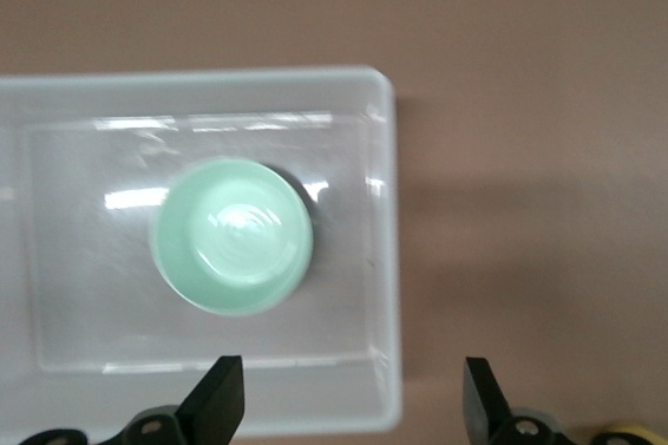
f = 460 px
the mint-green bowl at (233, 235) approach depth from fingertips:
0.230 meters
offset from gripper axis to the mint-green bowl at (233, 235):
0.117 meters left, 0.028 meters up
